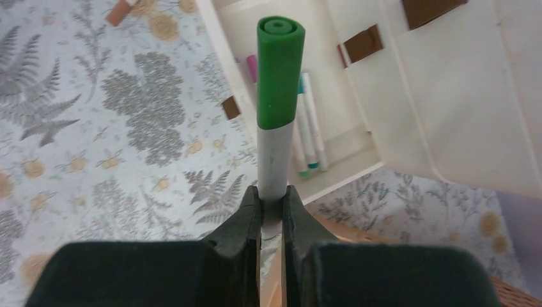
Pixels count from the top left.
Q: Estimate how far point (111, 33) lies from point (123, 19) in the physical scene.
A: roughly 2.1 cm
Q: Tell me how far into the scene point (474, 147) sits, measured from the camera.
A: Roughly 18.0 cm.
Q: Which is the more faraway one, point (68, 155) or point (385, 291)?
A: I'd go with point (68, 155).
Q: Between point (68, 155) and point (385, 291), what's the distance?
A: The distance is about 36.8 cm.
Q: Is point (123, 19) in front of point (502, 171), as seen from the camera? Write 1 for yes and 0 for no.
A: 0
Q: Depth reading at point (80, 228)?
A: Somewhere near 31.4 cm.
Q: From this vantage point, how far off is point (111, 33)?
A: 30.6 cm from the camera.
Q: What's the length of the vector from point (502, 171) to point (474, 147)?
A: About 2.1 cm apart.
